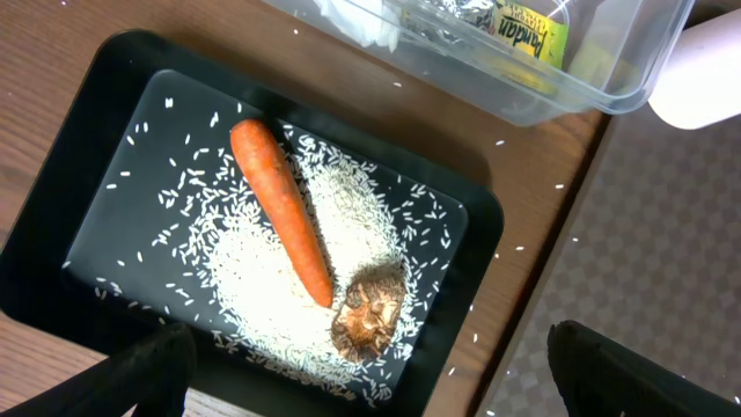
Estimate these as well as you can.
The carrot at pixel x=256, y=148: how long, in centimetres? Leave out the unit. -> 12.6
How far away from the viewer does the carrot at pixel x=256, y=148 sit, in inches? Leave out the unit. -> 9.4
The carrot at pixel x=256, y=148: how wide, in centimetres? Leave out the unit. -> 2.4
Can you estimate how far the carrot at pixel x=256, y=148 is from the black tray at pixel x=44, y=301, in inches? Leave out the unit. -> 6.6
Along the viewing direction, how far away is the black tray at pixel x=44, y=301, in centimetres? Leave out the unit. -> 23.8
